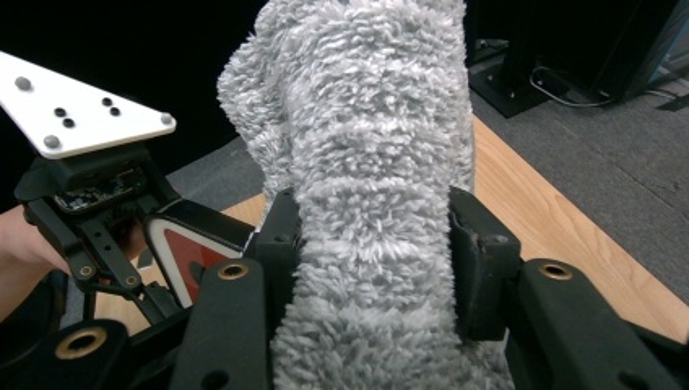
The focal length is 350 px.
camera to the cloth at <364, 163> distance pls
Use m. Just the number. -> 0.076
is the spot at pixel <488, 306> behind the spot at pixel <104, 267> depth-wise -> No
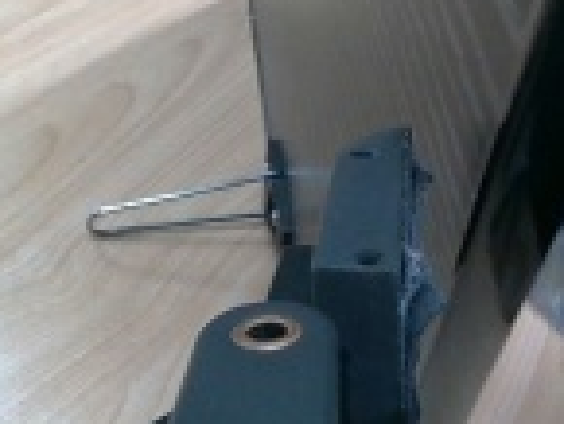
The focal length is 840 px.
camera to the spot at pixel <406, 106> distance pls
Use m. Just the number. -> 0.134
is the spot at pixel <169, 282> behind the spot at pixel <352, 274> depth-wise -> Yes
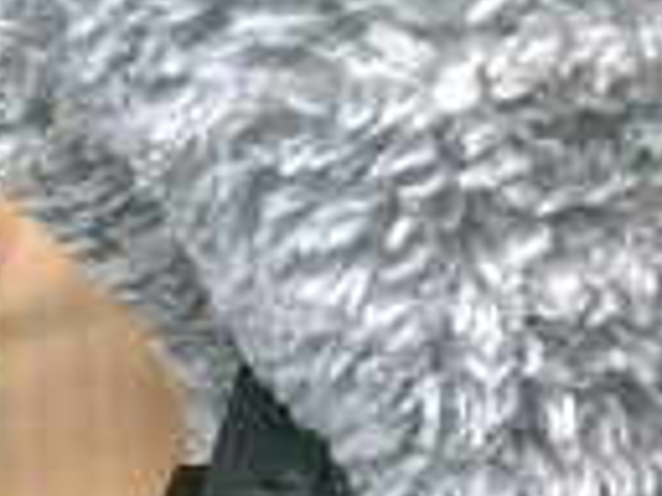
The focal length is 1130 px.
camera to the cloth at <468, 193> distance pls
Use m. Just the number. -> 0.074
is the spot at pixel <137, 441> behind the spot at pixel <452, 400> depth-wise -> Yes
